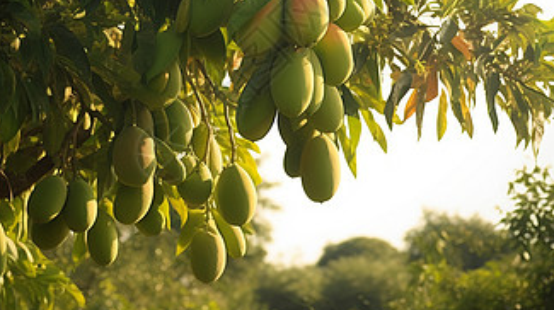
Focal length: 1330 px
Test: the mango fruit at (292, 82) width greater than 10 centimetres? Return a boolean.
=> false
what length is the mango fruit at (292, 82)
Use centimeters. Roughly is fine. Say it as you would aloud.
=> nine centimetres
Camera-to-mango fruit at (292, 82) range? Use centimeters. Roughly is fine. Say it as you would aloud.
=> one hundred ninety-one centimetres
